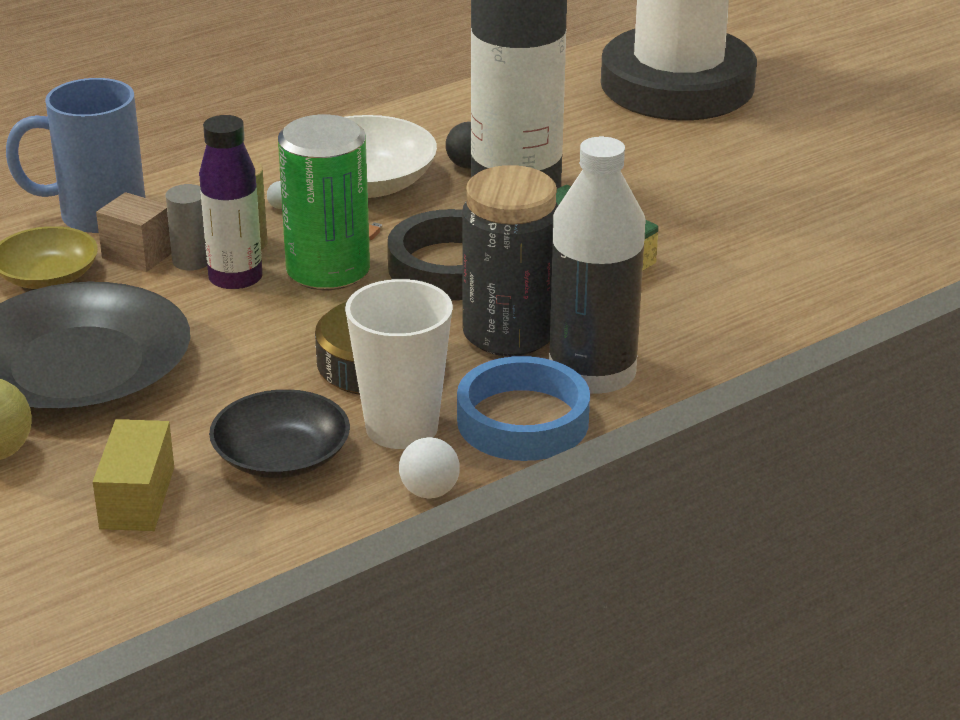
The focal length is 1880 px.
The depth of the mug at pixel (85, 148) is 1.5 metres.
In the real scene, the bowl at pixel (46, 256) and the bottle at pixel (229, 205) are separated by 0.2 metres, point to point.
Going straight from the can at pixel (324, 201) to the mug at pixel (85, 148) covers 0.2 metres.
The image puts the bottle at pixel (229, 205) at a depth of 1.4 metres.
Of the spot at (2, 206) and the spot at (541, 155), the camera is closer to the spot at (541, 155).
